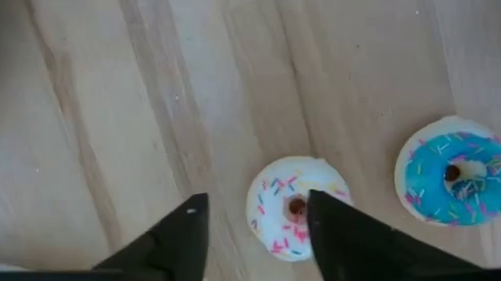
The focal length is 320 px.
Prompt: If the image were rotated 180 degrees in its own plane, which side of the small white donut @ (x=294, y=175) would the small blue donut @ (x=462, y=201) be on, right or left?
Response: left

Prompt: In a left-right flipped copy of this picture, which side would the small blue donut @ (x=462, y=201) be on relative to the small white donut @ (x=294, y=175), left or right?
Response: left

